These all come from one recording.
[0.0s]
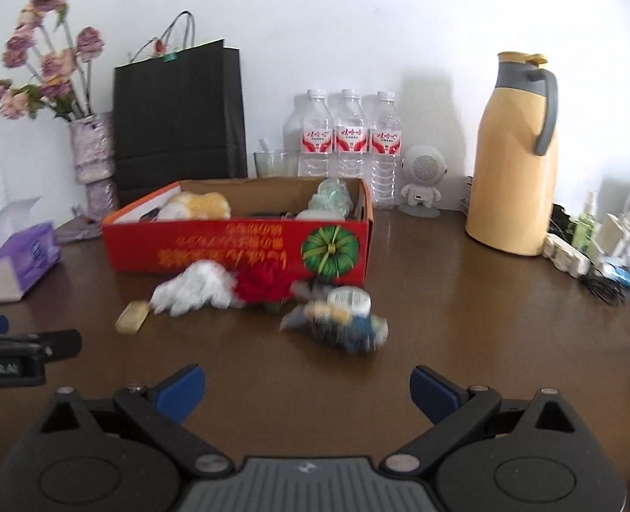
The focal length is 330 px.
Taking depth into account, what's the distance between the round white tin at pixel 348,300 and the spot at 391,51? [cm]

50.9 cm

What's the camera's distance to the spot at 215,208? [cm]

49.2 cm

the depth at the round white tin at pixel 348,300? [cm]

30.1 cm

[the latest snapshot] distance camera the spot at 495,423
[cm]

7.3 cm

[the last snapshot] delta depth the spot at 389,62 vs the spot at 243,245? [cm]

20.5 cm

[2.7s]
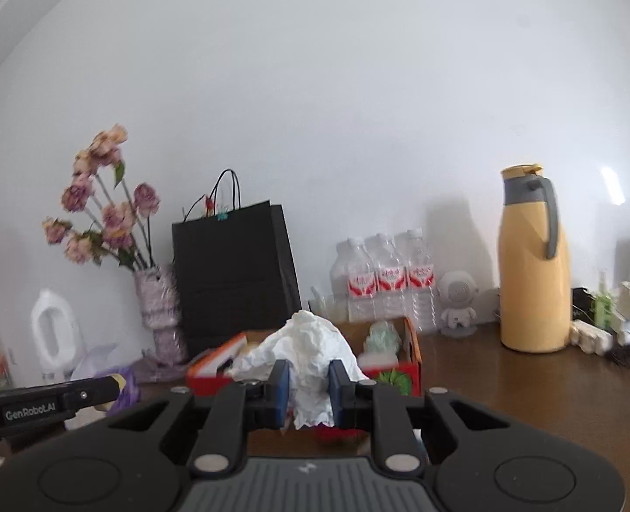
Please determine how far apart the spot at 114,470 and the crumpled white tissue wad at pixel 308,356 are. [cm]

9.3 cm

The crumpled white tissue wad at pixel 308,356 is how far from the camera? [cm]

12.9 cm

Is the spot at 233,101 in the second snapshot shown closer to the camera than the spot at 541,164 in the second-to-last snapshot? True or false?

False

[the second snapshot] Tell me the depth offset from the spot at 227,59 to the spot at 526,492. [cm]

-69.4 cm

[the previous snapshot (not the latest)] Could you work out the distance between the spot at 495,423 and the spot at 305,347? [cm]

19.8 cm

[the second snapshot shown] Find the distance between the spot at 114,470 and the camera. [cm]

4.2 cm

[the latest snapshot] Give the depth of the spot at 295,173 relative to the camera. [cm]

72.5 cm

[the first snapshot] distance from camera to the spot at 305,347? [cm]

26.0 cm

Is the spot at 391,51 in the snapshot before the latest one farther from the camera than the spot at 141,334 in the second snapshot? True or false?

False

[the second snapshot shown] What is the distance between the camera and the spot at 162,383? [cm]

58.1 cm

